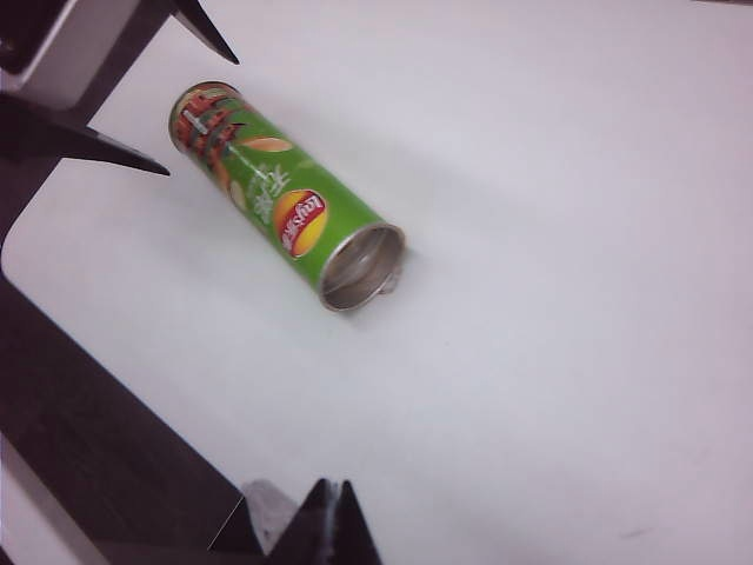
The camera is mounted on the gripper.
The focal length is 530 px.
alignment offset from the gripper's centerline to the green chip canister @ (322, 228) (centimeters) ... left 3.2, down 5.9
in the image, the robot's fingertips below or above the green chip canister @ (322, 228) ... below
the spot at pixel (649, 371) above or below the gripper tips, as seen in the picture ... above
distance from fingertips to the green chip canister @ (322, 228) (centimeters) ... 23.7
